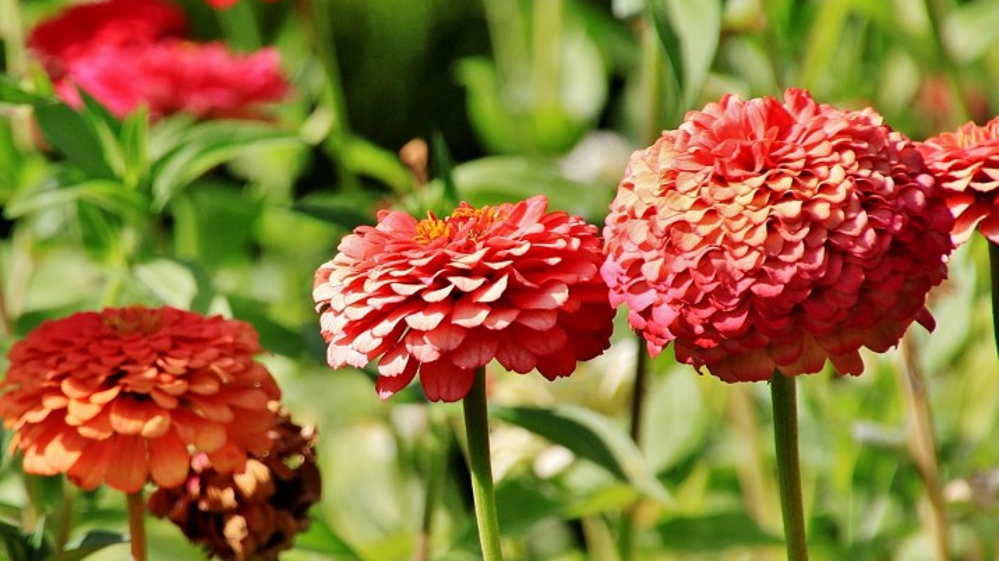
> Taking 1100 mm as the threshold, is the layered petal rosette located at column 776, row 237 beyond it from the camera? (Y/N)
N.
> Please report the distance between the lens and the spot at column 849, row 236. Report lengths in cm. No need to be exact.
56 cm.
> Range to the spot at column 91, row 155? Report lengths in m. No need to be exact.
0.81 m.
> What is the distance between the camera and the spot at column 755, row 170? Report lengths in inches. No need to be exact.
23 in.
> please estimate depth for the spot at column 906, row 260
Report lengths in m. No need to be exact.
0.57 m.
